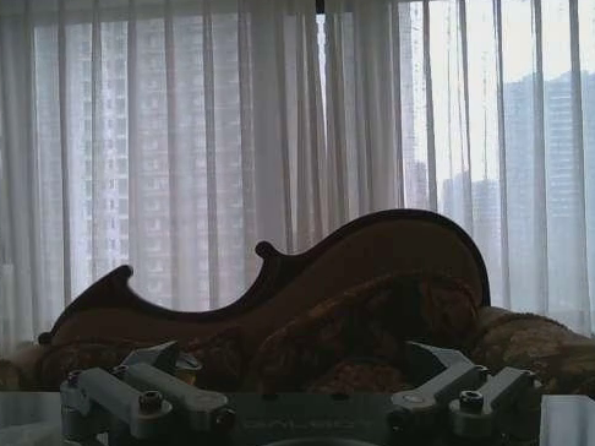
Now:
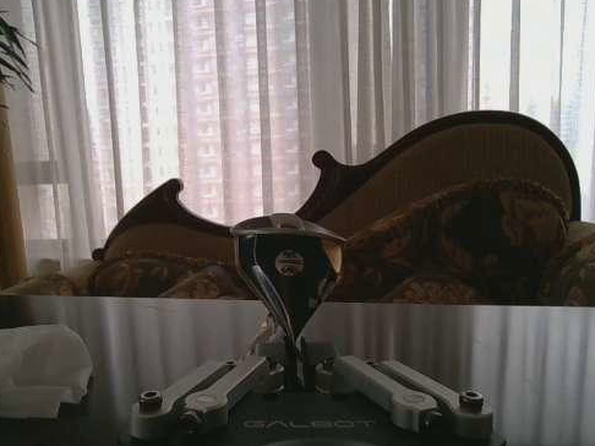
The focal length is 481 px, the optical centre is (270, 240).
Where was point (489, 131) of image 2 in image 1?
[409, 228]
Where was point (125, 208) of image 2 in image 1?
[72, 290]
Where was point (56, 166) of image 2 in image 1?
[3, 247]
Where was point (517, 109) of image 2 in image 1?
[435, 205]
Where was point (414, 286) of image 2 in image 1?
[346, 368]
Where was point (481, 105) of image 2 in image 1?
[406, 201]
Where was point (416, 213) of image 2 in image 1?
[348, 301]
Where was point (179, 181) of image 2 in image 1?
[129, 268]
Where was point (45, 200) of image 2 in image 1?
out of view
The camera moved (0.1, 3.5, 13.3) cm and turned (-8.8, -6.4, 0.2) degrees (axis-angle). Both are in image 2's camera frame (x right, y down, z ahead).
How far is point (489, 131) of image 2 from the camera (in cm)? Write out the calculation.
Same point in image 1: (409, 228)
Lens distortion: small
Without the rotation = (409, 228) rotated by (8.8, 6.4, -0.2) degrees = (472, 150)
Parallax in y = 150 - 131 = 19 px
Pixels from centre = 150 - 240 = -90 px
Depth = (focal length * move down - pixels from centre * move ahead) / parallax = (481 * 3.5 - (-90) * 13.3) / 19 = (1683.5 - (-1197)) / 19 = 2880.5 / 19 = 151.6 cm
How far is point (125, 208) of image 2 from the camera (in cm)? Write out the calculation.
Same point in image 1: (72, 290)
Lens distortion: small
Without the rotation = (72, 290) rotated by (8.8, 6.4, -0.2) degrees = (133, 216)
Parallax in x = 133 - 125 = 8 px, too small to triangulate
Estimated depth ≈ 241.5 cm
